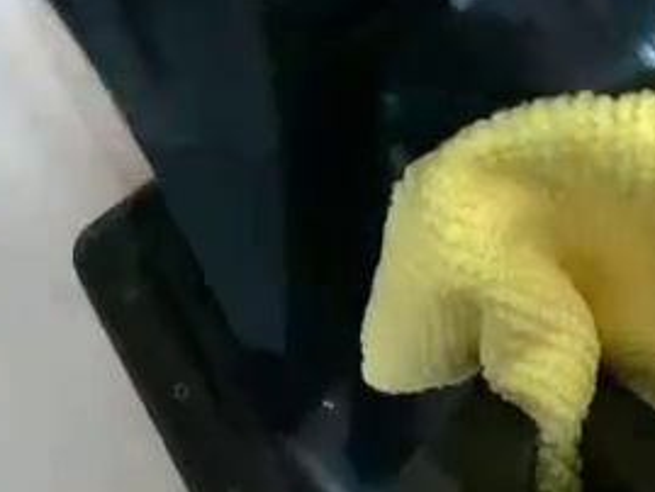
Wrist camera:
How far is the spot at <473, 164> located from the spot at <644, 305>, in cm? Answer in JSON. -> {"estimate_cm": 2.6}
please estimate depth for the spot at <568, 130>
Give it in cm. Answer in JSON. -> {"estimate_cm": 8.3}
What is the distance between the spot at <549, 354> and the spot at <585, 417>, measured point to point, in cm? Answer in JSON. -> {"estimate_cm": 0.8}
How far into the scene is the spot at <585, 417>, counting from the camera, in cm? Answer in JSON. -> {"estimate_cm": 7.9}
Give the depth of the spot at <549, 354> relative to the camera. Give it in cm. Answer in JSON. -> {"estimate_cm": 8.2}
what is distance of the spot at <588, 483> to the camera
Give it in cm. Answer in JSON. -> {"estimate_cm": 7.6}
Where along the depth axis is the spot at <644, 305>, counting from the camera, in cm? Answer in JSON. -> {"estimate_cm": 8.8}
